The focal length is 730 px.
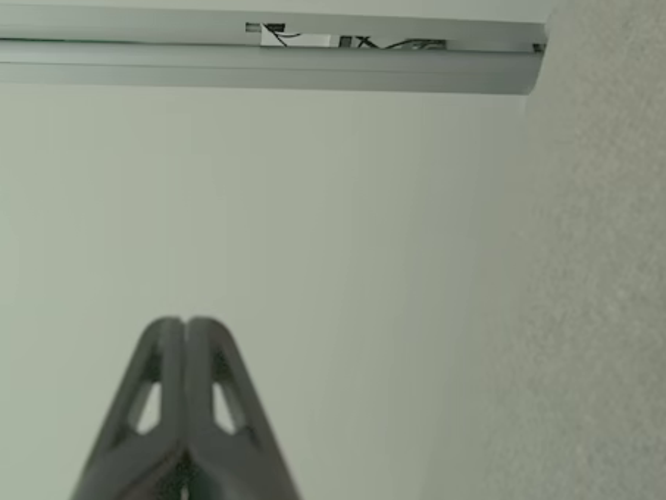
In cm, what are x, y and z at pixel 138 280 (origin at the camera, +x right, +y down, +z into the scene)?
(-21.6, 3.2, 78.3)

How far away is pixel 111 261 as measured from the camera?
2.510ft

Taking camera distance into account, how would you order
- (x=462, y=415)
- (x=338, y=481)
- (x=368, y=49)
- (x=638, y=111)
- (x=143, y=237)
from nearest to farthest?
(x=638, y=111)
(x=462, y=415)
(x=368, y=49)
(x=143, y=237)
(x=338, y=481)

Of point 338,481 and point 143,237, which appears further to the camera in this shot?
point 338,481

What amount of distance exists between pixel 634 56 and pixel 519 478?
0.20 metres

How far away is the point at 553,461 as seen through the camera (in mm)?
330

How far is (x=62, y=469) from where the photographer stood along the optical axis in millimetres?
934

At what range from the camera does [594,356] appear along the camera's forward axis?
304 mm

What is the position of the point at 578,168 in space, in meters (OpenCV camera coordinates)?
(0.101, -0.034, 0.335)

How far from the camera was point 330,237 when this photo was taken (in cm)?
77.4

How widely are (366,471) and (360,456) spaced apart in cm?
3.2

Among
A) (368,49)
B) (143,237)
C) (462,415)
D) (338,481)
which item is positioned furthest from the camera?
(338,481)

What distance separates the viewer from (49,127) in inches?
26.82

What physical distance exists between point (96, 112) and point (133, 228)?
13.1 centimetres

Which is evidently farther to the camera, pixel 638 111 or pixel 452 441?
pixel 452 441

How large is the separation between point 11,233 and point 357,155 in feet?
1.23

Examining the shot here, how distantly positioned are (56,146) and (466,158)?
0.40 meters

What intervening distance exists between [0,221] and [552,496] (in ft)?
2.02

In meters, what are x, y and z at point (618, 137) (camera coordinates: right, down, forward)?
(0.106, -0.042, 0.304)

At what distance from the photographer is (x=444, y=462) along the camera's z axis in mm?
500

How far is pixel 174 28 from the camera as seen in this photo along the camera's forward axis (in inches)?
25.58

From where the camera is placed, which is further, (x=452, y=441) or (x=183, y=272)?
(x=183, y=272)

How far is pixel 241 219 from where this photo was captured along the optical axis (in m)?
0.75
